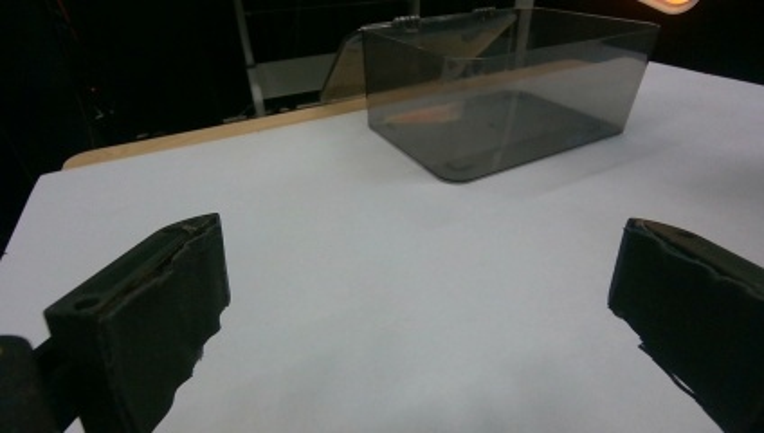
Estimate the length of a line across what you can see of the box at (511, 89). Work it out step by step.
True span: about 26.0 cm
Edge pixels: (367, 109), (644, 71)
Span in pixels = sqrt((644 - 367)^2 + (109 - 71)^2) = 280 px
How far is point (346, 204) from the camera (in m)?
0.302
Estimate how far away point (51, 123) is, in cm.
109.2
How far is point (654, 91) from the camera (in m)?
0.499
